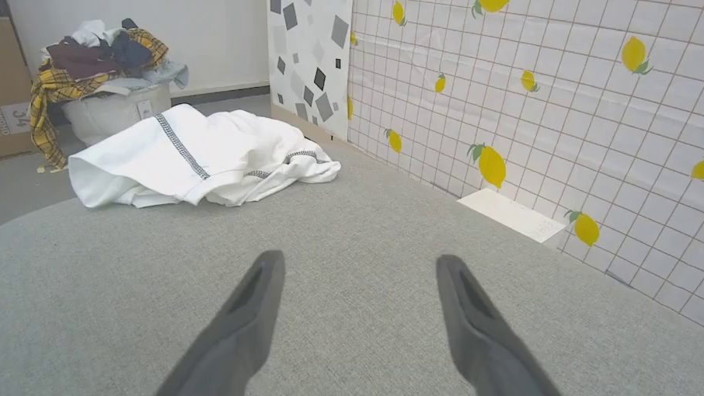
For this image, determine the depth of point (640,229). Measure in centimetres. Looks like 75.1 centimetres.
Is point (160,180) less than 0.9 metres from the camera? Yes
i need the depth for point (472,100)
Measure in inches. Point (472,100) sits about 38.3 inches away.
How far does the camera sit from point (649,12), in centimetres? It's 66.3 centimetres away.
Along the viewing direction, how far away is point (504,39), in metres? It's about 0.870 metres away.
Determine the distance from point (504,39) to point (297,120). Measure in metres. ~0.952 metres
